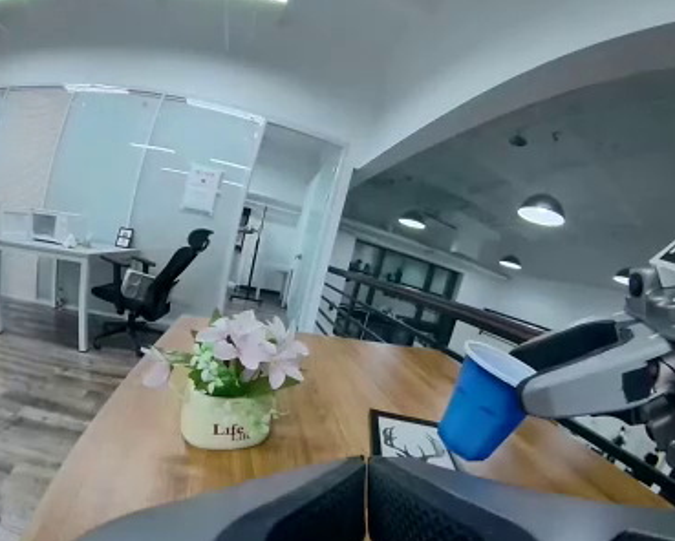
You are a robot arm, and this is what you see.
If you stretched a string from point x=150, y=194 straight to point x=322, y=311, how long would it be? (in meters)

2.40

Where in the image do you see the blue cup, and how far from the camera (in meters)?

x=474, y=404, 0.16 meters

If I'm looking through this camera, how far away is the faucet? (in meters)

Not in view

I want to know how far point x=176, y=150 is from the camera. (in meters)

2.72

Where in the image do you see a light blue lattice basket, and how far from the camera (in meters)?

Not in this picture

